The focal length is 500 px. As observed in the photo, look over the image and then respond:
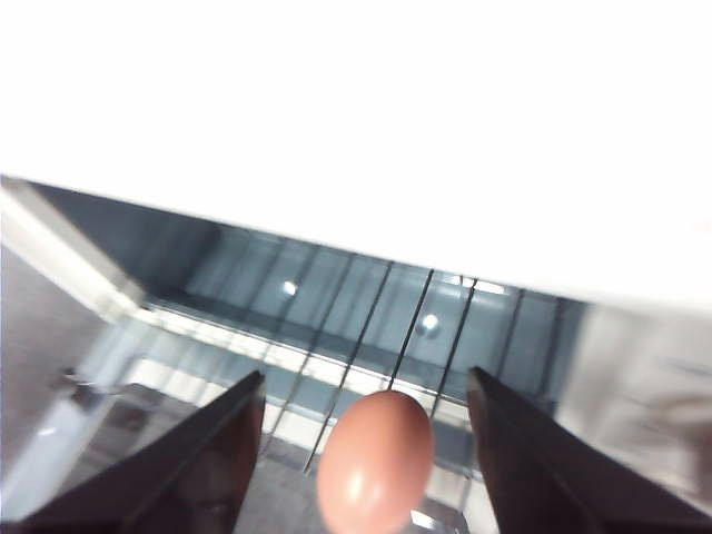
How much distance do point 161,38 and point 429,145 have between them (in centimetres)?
12.4

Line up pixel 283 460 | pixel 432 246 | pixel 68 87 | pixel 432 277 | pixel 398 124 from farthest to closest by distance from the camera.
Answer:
pixel 432 277
pixel 283 460
pixel 68 87
pixel 398 124
pixel 432 246

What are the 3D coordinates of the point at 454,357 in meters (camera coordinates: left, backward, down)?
(-0.052, -0.293, 0.054)

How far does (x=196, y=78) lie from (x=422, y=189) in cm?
9.7

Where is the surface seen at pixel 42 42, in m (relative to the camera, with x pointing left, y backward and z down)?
(0.136, -0.211, -0.094)

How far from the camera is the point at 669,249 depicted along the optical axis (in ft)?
0.342

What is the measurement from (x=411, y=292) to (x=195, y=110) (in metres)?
0.195

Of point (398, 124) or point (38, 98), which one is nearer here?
point (398, 124)

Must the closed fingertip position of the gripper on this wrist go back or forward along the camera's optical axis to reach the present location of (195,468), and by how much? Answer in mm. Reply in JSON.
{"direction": "back", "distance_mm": 40}

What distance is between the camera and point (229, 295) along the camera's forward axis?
351 mm

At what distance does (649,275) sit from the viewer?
103mm

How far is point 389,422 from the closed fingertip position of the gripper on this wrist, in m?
0.030

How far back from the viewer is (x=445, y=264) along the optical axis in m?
0.119

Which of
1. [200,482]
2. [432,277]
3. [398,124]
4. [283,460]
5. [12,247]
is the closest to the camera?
[200,482]

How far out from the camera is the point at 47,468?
330mm

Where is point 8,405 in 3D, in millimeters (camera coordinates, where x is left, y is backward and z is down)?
(258, -363, 101)

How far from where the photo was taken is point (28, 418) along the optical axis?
1.158 ft

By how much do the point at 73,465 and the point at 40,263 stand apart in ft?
0.465

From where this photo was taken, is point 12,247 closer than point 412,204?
No

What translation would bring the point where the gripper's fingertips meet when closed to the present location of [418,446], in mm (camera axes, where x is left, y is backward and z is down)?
(-15, -23, 23)

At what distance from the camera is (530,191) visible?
0.119 meters

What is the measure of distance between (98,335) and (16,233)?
14.5 cm

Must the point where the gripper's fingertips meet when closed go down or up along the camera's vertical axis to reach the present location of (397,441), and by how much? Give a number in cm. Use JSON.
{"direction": "down", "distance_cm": 2.1}

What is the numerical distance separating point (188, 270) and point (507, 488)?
1.015 feet

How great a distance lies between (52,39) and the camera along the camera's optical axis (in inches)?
8.31

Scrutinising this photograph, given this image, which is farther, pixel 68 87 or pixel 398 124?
pixel 68 87

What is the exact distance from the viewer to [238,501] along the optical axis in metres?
0.104
